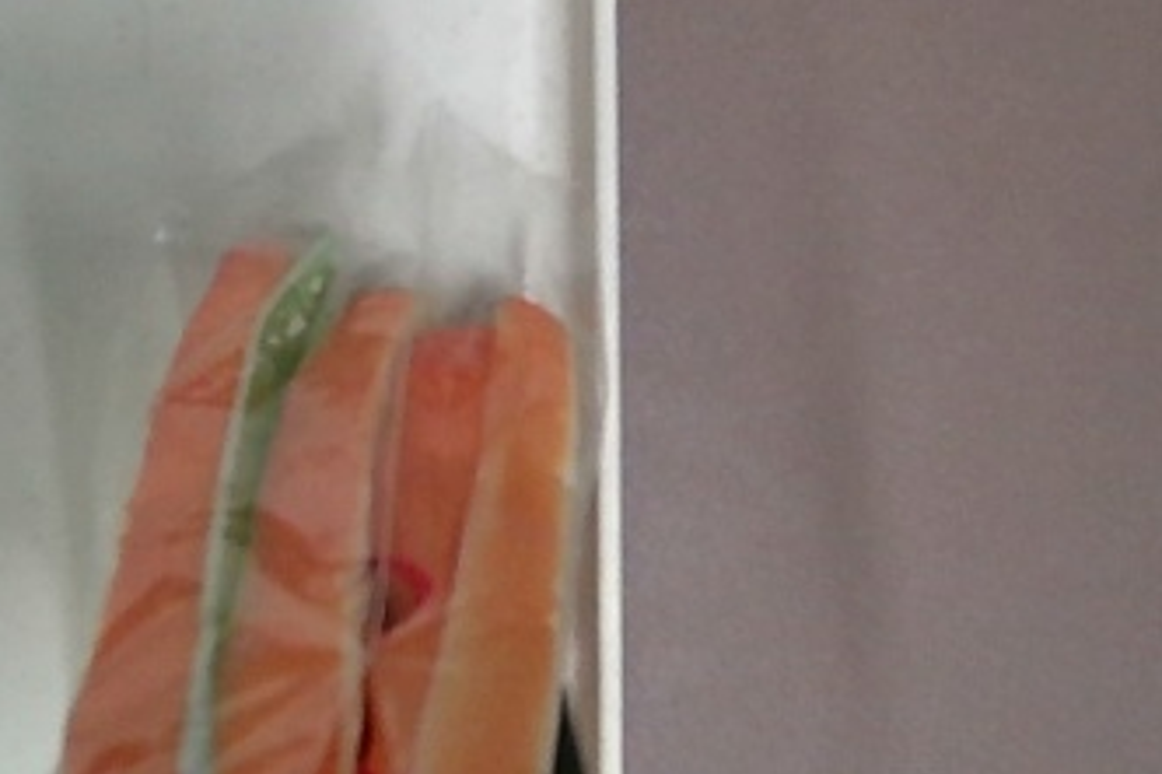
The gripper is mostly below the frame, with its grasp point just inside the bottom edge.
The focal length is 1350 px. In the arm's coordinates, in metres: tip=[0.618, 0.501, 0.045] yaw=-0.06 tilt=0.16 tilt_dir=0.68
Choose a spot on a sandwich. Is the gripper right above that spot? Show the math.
Sandwich: at (327, 660)
Where the gripper would land: (343, 738)
Error right in the image ≈ -0.002 m
Error up in the image ≈ 0.018 m
Image right, in the arm's axes = (cos(yaw), sin(yaw)) = (cos(-0.06), sin(-0.06)) = (0.998, -0.060)
Image up, in the arm's axes = (-sin(yaw), cos(yaw)) = (0.060, 0.998)
Move = error right × image right + error up × image up = -0.002 × (0.998, -0.060) + 0.018 × (0.060, 0.998) = (-0.001, 0.018) m
Goal = tip + move = (0.618, 0.501) + (-0.001, 0.018) = (0.617, 0.519) m
Distance to move = √((-0.001)² + 0.018²) = 0.018 m
Lined up (within 0.02 m)? 0.018 < 0.02, so yes
